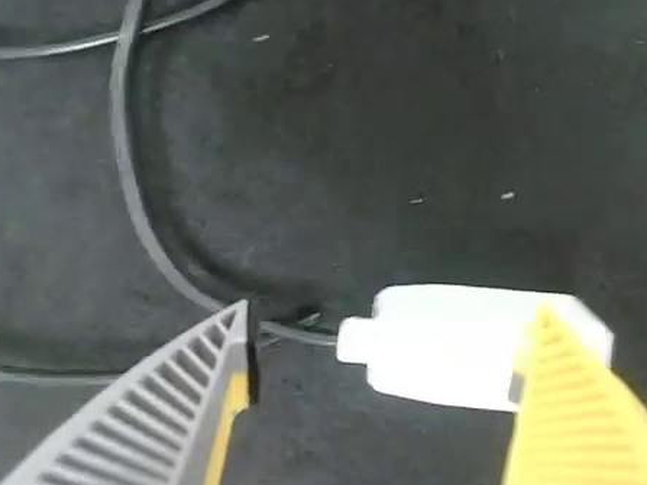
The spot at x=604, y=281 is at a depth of 0.17 m.
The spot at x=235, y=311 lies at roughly 0.12 m from the camera.
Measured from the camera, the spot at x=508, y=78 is 0.16 m away.
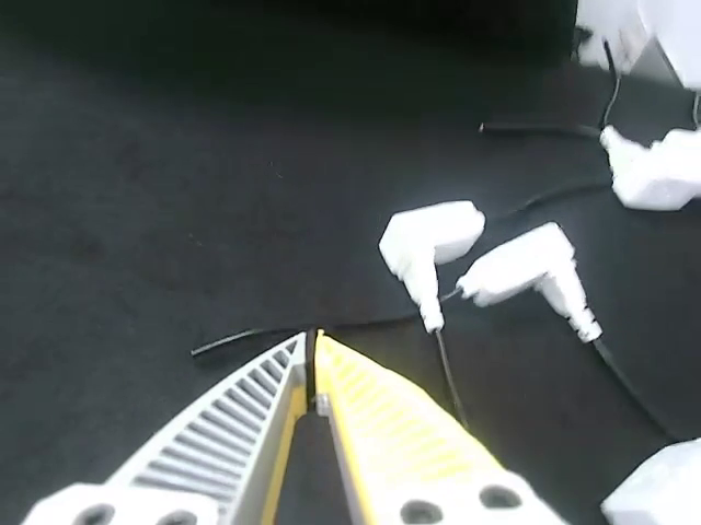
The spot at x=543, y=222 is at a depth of 0.29 m.
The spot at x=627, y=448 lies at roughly 0.22 m from the camera.
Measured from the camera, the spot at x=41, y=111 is 0.28 m away.
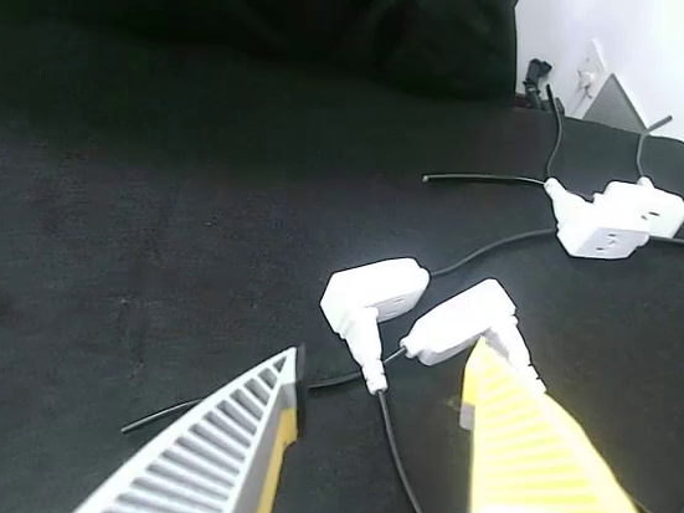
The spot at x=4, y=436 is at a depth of 0.22 m.
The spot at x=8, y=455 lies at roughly 0.21 m from the camera.
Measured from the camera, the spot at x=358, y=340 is 0.26 m away.
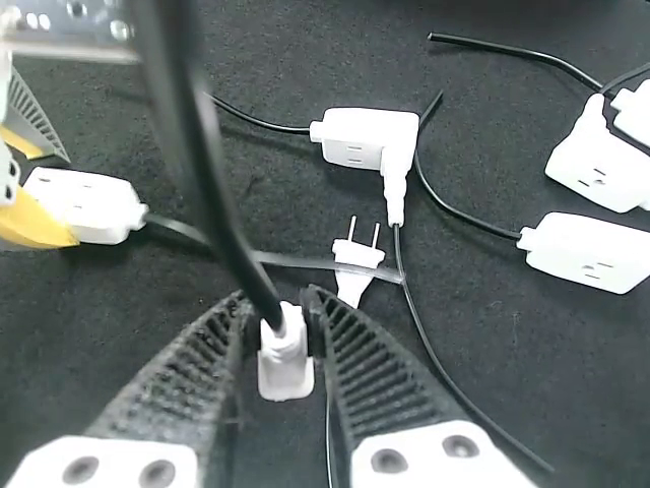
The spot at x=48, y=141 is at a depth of 0.22 m.
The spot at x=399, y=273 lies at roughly 0.22 m from the camera.
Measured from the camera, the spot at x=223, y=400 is 0.09 m away.
